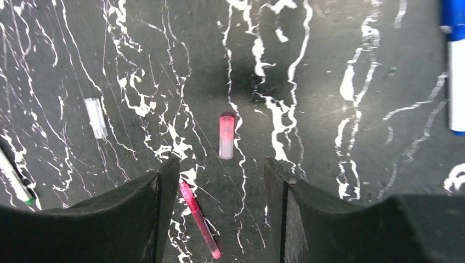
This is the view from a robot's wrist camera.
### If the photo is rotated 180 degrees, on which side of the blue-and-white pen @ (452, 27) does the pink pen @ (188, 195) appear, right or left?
right

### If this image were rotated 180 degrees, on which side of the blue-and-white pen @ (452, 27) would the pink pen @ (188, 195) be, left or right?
right

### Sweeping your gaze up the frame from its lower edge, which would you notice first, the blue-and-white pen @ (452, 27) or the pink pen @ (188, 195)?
the pink pen

